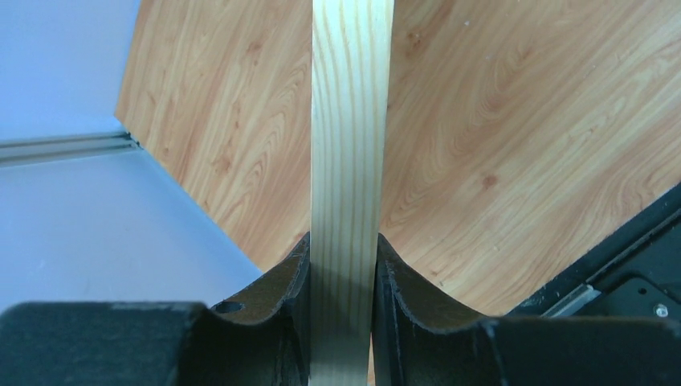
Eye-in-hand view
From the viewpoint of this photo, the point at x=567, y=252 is 35.0 centimetres away.
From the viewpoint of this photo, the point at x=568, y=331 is 3.2 centimetres away.
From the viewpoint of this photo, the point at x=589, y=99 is 31.2 centimetres away.
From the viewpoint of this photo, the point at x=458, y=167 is 38.2 centimetres away.
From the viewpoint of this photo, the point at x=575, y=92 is 31.6 centimetres away.
